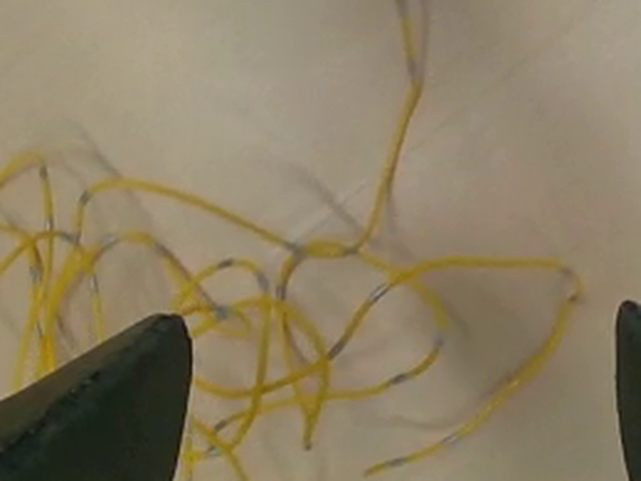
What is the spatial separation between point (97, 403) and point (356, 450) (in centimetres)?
12.4

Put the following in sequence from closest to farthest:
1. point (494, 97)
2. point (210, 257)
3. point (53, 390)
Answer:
point (53, 390), point (494, 97), point (210, 257)

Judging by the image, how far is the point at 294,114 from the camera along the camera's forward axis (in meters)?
0.22

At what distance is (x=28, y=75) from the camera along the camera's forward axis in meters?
0.24

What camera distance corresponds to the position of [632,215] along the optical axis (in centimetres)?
20.3

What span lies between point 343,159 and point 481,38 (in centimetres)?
4.1

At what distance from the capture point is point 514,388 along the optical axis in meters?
0.21

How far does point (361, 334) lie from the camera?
22.3 cm

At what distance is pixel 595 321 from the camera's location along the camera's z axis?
20.8 centimetres

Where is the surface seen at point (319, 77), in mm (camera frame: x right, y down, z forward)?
(0, -36, 219)

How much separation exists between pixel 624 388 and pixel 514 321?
2.88 inches

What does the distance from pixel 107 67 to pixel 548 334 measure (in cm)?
11.9

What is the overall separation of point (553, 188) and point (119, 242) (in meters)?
0.10

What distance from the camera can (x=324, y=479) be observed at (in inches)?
9.07

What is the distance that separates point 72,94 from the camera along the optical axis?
23.6cm

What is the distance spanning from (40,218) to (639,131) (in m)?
0.14

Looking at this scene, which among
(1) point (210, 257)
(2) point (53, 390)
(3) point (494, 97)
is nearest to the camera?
(2) point (53, 390)

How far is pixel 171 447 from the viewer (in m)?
0.14

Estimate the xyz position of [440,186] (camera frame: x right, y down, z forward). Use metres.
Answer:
(0.027, -0.012, 0.214)

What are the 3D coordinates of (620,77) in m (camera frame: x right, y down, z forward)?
(0.063, -0.034, 0.200)

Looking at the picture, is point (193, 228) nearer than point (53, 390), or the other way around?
point (53, 390)
